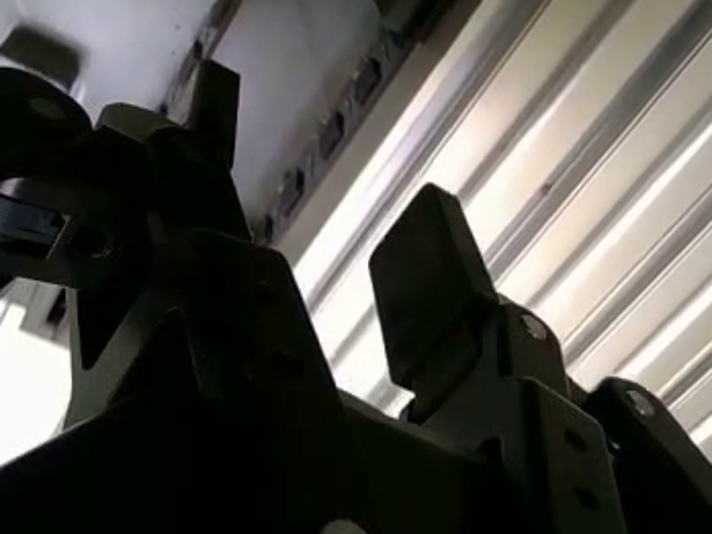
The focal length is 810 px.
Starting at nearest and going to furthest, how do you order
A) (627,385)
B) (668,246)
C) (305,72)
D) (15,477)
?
(15,477) < (627,385) < (305,72) < (668,246)

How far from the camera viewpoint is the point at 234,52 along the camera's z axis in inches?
7.14

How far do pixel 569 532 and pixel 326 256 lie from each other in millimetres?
149

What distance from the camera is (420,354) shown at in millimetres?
131

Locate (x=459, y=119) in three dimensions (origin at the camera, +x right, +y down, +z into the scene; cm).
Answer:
(2.6, -3.7, 20.3)

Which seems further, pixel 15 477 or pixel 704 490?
pixel 704 490

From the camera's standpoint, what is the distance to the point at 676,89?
8.01 inches

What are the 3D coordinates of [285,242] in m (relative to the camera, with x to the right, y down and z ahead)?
(-0.019, -0.007, 0.215)

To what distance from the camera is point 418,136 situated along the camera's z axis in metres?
0.20

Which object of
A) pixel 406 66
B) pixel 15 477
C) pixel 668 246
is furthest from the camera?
pixel 668 246

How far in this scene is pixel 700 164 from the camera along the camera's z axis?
218 millimetres

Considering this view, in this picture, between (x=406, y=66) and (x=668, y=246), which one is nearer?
(x=406, y=66)

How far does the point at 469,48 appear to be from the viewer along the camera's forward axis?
7.55 inches

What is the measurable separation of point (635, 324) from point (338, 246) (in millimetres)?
93

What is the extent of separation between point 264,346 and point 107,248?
35 millimetres

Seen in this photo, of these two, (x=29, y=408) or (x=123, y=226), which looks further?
(x=29, y=408)

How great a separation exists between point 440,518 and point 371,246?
5.66 inches

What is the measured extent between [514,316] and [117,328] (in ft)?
0.19

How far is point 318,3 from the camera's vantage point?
17.7cm

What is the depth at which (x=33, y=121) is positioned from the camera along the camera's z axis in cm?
10.1

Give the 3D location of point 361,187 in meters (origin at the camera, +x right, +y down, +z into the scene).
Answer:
(0.001, -0.021, 0.210)

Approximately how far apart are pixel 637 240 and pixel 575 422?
0.469ft

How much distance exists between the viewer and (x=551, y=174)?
8.48 inches
